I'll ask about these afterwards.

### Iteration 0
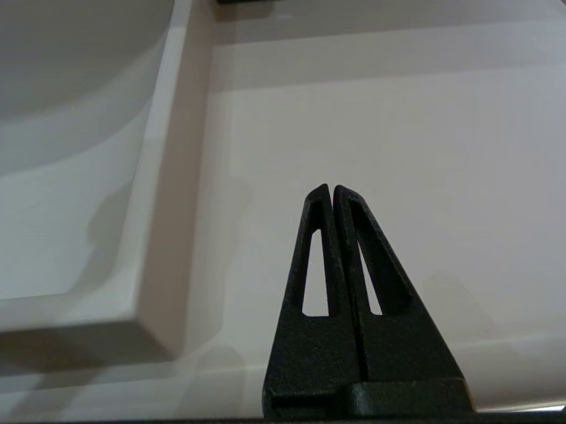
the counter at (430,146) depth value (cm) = 29.3
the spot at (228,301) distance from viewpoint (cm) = 23.8

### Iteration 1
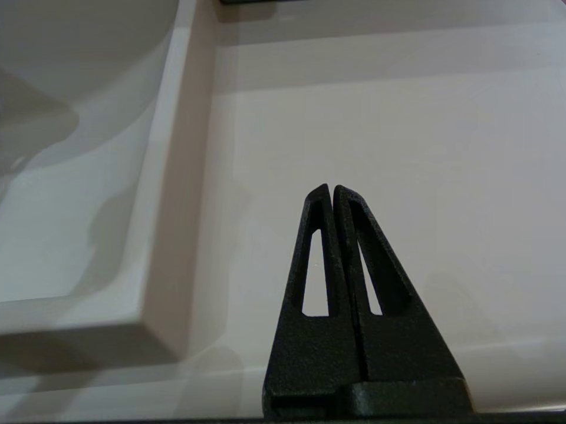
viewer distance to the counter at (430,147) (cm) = 29.4
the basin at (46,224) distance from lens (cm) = 33.1

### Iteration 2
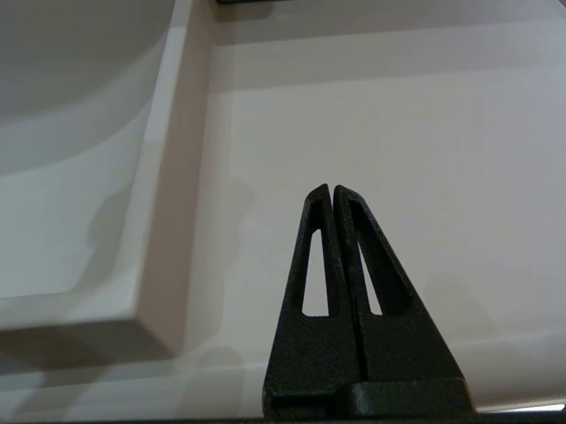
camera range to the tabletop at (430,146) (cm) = 29.5
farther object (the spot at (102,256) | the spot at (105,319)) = spot at (102,256)
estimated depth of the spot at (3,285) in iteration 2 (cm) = 29.9
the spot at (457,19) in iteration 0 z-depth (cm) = 38.5
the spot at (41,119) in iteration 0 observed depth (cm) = 42.4
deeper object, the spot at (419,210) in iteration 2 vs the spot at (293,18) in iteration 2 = spot at (293,18) in iteration 2
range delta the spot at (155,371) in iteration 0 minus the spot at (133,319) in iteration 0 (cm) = 3.9
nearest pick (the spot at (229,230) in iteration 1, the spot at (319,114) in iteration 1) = spot at (229,230) in iteration 1
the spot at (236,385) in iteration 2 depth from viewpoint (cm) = 20.7
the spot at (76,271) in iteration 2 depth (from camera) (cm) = 29.1
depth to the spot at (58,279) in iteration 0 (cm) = 29.0
